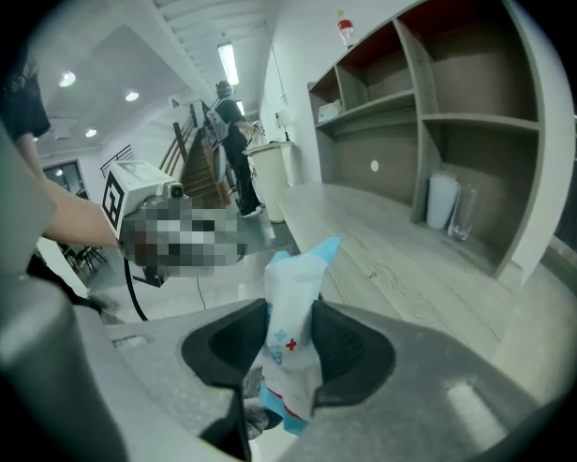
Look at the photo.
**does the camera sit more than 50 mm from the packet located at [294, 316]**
yes

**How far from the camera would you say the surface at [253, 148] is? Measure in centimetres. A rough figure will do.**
Its depth is about 110 cm.

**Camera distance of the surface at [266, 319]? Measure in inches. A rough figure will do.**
It's 4 in away.

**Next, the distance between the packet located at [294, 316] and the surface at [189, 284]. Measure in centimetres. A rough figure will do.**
approx 154 cm

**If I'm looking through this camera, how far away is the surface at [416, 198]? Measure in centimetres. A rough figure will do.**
Around 29 cm.

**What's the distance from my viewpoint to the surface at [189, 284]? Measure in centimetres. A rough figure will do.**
119 cm or so.

